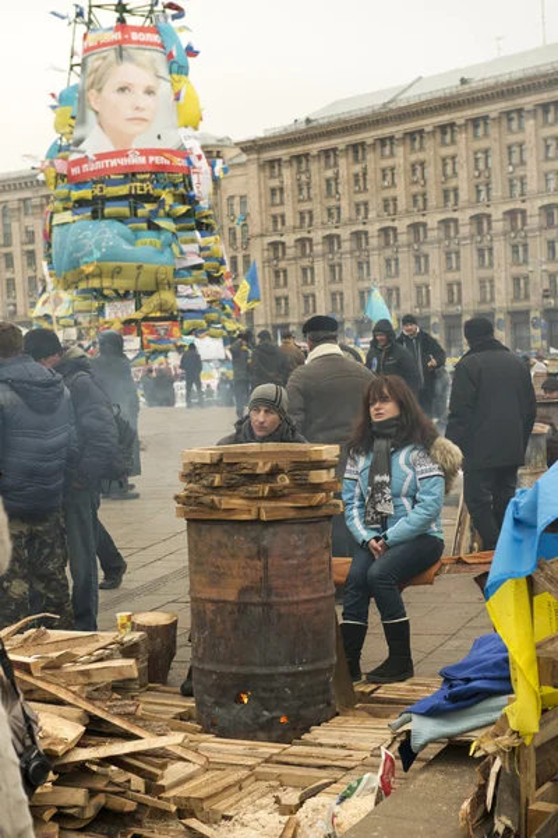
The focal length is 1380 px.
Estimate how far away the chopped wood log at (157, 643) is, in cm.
698.4
